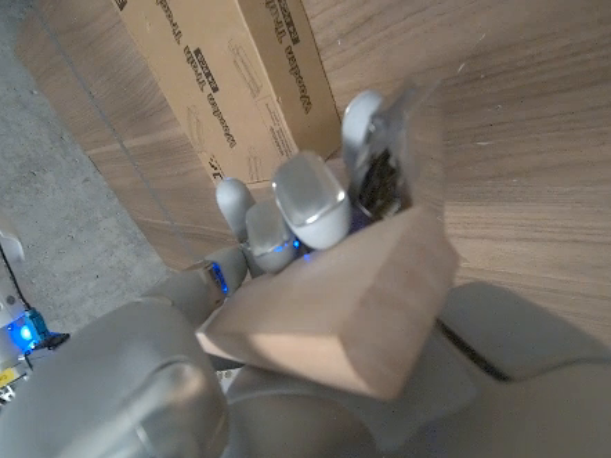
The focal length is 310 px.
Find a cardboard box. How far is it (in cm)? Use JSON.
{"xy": [227, 49], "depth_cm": 23.2}
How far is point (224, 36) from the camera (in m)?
0.228
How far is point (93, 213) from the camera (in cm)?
77.9
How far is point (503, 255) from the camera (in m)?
0.272
